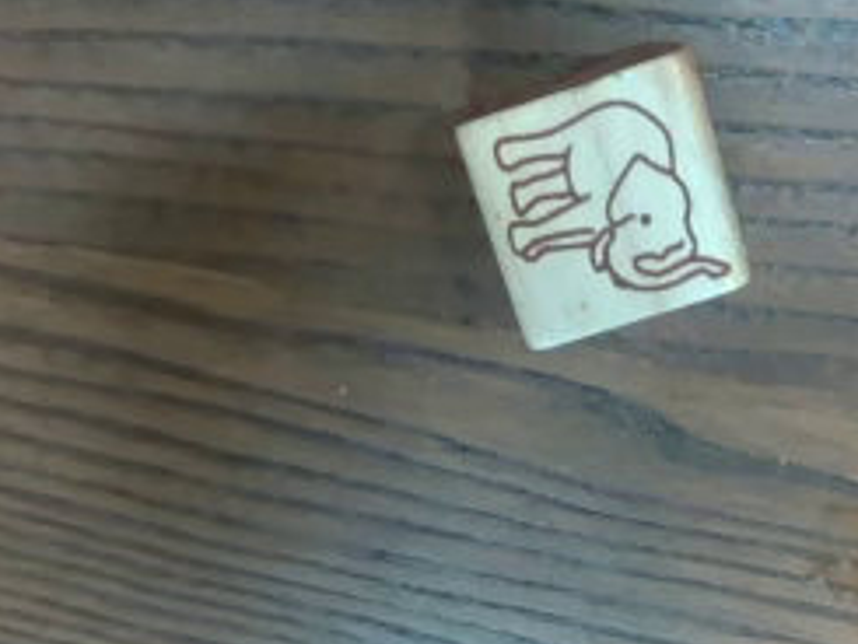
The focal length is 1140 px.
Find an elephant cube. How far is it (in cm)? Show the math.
Location: (597, 201)
Edges: (569, 83), (647, 316)
Size in pixels = sqrt((647 - 569)^2 + (316 - 83)^2) = 246 px
Real size ≈ 3.0 cm
Distance = focal length * real size / size in pixels = 1140 * 3.0 / 246 = 13.9 cm
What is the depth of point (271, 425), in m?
0.183
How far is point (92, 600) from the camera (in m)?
0.195
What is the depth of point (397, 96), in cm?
16.5
